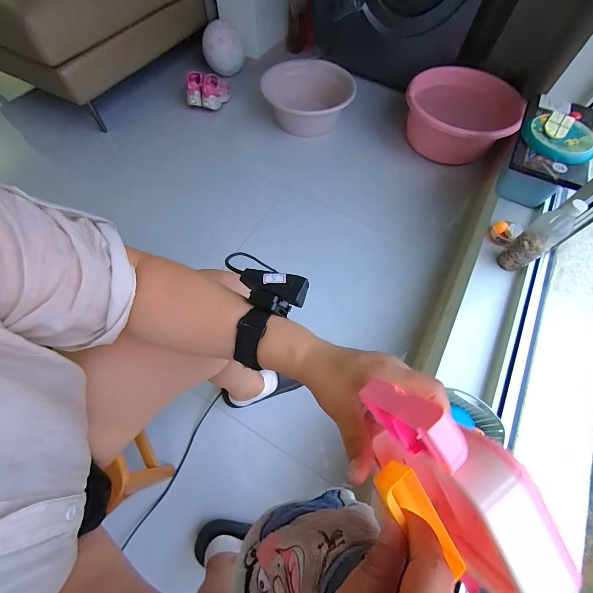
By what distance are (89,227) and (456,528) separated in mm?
391

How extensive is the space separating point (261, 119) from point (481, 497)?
1.44 meters

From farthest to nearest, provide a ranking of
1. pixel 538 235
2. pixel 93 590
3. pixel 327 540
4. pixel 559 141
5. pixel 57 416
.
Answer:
1. pixel 559 141
2. pixel 538 235
3. pixel 93 590
4. pixel 57 416
5. pixel 327 540

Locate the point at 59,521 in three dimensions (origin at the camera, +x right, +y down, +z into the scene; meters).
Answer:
(-0.200, 0.190, 0.239)

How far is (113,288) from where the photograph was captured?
0.880 feet

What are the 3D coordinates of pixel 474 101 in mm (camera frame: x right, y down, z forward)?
(810, -888, 1290)

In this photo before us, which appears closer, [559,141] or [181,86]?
[559,141]

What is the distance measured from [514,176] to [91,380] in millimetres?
1183

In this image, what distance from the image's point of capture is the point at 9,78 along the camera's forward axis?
125.1 centimetres

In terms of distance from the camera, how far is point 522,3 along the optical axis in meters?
1.51

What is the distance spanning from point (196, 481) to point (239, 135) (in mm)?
1347

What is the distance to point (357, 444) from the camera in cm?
21.4

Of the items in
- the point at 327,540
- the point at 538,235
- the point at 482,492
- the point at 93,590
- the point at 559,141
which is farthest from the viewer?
the point at 559,141

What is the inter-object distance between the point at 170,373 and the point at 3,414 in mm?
190

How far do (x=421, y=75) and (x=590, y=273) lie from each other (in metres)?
1.07

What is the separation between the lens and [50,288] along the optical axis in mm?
218

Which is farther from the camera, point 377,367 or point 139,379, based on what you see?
point 139,379

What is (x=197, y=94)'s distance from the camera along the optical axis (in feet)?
4.05

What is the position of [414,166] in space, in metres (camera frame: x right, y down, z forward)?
(0.535, -0.591, 1.290)

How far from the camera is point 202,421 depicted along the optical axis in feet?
2.53

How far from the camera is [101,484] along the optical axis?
1.260ft

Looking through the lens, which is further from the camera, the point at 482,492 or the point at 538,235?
the point at 538,235

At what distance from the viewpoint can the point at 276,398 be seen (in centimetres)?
79.3
